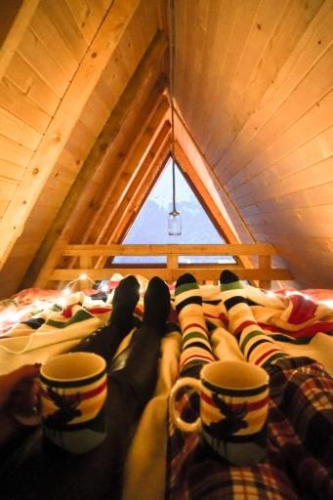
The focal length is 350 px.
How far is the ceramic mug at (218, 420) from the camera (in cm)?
44.4
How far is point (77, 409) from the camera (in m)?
0.463
